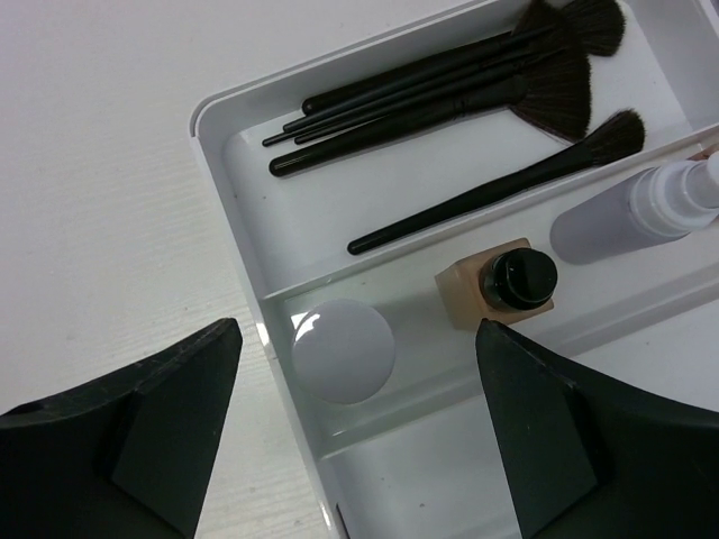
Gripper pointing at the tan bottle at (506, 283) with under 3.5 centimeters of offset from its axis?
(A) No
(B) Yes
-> A
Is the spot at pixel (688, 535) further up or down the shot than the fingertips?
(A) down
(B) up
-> A
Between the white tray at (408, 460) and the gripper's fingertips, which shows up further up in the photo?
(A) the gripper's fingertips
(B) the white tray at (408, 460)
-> A
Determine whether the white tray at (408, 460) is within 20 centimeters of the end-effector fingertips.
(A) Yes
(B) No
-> A
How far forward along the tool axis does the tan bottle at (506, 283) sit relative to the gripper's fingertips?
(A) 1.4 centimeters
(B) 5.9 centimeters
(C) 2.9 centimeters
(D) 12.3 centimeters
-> A
